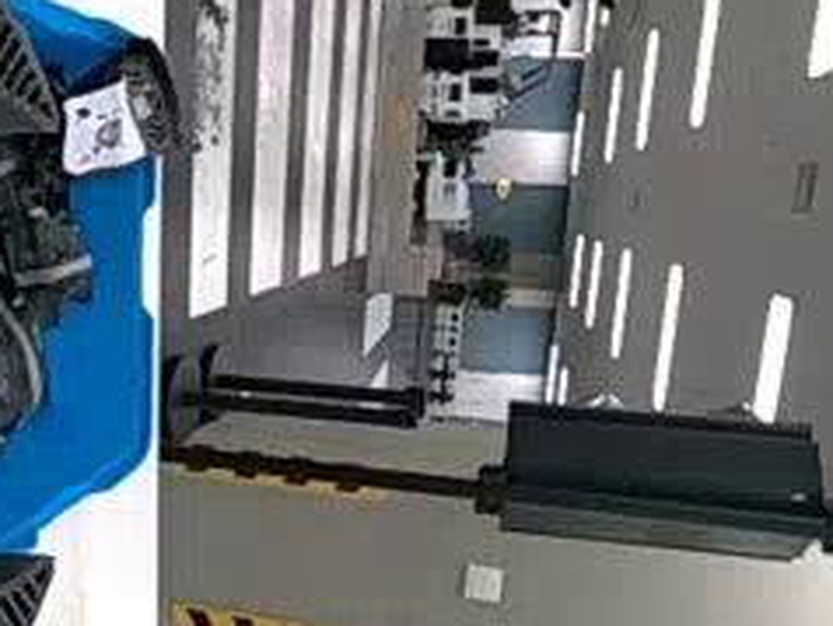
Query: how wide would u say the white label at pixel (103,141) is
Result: 0.045 m
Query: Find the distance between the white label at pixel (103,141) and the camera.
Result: 0.498 m
